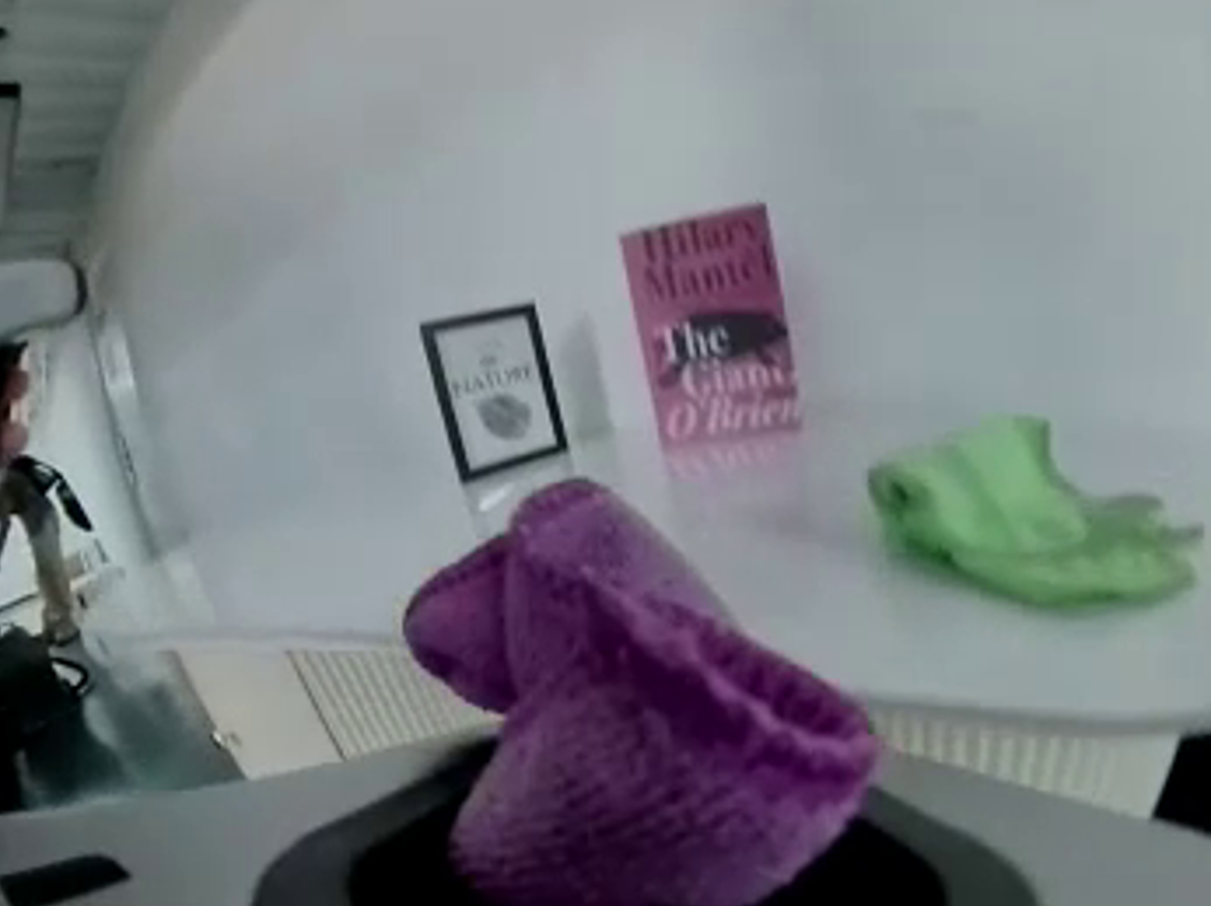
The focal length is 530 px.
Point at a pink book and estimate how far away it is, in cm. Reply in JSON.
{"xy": [701, 281], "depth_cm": 53.6}
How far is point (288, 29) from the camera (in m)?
0.88
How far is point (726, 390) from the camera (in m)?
0.56
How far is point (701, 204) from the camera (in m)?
0.62
